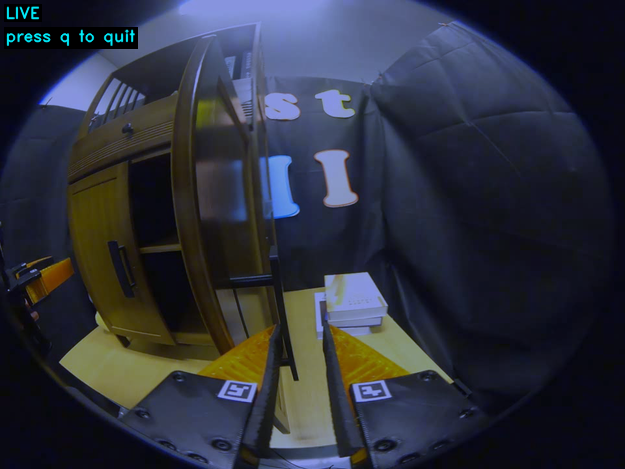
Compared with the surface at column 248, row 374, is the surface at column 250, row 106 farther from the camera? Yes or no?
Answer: yes
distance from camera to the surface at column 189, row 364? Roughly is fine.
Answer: 37 cm
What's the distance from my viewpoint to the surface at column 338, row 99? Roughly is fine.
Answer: 113 cm
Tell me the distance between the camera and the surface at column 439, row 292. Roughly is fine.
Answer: 75 cm
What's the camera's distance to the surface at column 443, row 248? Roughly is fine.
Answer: 75 cm
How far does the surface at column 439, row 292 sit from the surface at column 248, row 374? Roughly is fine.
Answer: 93 cm
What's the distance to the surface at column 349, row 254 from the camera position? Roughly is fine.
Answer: 116 cm
